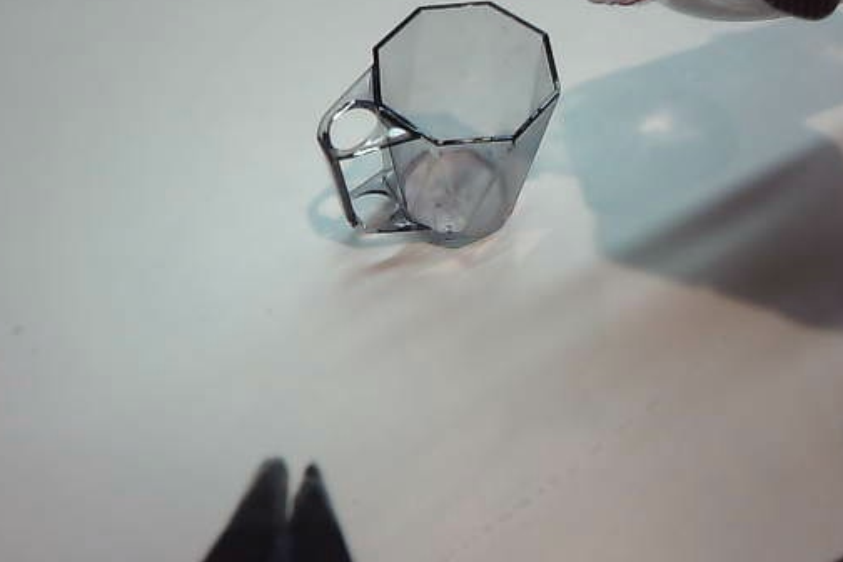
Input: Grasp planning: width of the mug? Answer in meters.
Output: 0.087 meters.
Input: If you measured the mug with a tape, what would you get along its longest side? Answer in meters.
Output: 0.125 meters.
